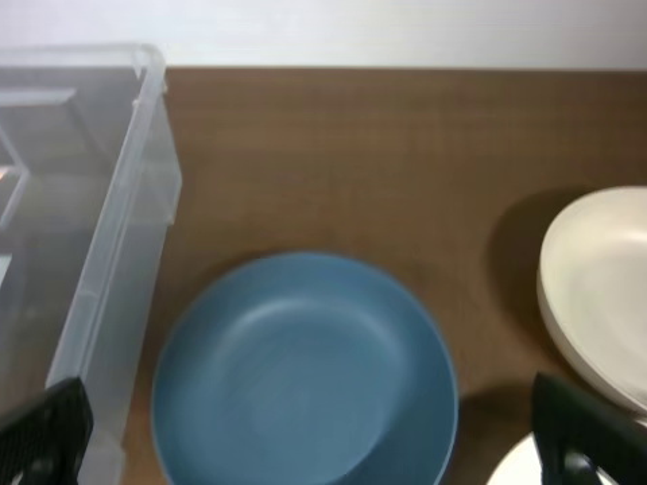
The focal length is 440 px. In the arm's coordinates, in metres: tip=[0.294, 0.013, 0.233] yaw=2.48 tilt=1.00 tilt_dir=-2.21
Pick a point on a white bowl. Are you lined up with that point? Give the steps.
White bowl: pixel (636, 255)
Spot straight below the gripper: (312, 483)
Gap right in the picture: about 0.287 m
Gap up in the picture: about 0.177 m
Picture right, in the arm's axes = (cos(yaw), sin(yaw)) = (cos(2.48), sin(2.48)) = (-0.789, 0.614)
Picture up, in the arm's axes = (-sin(yaw), cos(yaw)) = (-0.614, -0.789)
Move = gap right * picture right + gap up * picture up = 0.287 * (-0.789, 0.614) + 0.177 * (-0.614, -0.789) = (-0.335, 0.037) m
Goal = tip + move = (0.294, 0.013) + (-0.335, 0.037) = (-0.041, 0.050) m
Length of the move = sqrt((-0.335)^2 + 0.037^2) = 0.337 m
Lined up (within 0.02 m)? 0.337 >= 0.02, so no
